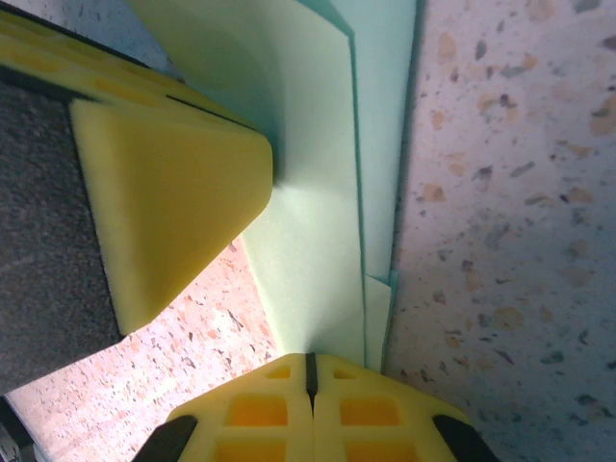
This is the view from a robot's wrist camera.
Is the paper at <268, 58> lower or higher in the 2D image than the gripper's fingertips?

Higher.

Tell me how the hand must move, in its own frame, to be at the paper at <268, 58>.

Left 0.010 m, up 0.071 m, forward 0.015 m.

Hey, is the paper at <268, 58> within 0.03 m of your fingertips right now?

No.

